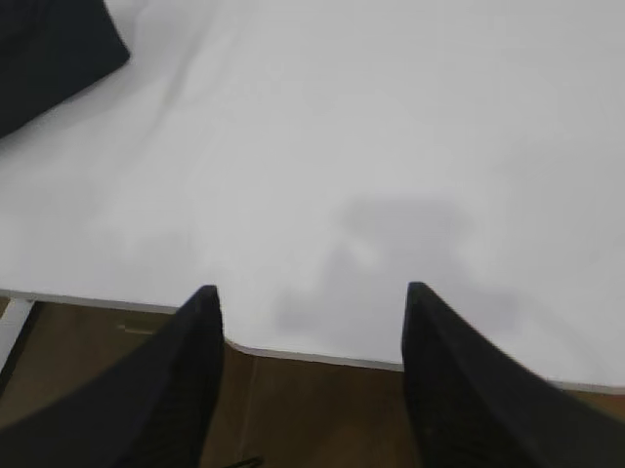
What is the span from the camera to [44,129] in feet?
1.532

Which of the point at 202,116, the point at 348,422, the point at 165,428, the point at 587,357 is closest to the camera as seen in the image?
the point at 165,428

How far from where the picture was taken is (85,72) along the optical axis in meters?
0.485

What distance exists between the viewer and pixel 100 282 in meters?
0.372

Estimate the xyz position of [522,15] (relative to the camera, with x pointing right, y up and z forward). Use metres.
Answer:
(0.234, 0.227, 0.543)

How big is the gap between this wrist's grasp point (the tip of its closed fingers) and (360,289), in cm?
24.6

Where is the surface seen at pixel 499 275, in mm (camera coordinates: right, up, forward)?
(140, -45, 365)

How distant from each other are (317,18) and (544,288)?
0.383 metres

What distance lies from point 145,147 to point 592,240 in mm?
392

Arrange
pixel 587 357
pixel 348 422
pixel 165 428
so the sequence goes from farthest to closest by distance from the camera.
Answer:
1. pixel 348 422
2. pixel 587 357
3. pixel 165 428

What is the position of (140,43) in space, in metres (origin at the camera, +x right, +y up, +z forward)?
(-0.195, 0.194, 0.540)

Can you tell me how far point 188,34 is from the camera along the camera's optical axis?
1.792 ft

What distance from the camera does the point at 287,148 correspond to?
17.49 inches

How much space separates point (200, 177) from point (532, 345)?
11.67 inches

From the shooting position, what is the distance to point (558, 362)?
328 mm

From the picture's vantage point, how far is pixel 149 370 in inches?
3.22

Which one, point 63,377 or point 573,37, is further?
point 63,377

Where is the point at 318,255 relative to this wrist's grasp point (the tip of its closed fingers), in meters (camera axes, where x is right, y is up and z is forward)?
(0.004, -0.006, 0.258)

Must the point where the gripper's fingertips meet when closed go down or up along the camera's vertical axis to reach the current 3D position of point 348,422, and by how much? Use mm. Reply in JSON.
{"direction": "down", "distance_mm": 430}

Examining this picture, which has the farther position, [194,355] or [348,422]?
[348,422]

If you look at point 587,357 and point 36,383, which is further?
point 36,383

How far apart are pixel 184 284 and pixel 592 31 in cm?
49.8

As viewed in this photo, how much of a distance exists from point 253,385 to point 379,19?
863mm

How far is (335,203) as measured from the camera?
40.7 centimetres

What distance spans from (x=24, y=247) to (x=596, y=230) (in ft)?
1.505

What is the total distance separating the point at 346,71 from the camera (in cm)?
50.2

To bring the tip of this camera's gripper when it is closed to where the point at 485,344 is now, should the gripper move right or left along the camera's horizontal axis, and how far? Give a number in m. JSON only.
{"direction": "right", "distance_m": 0.033}
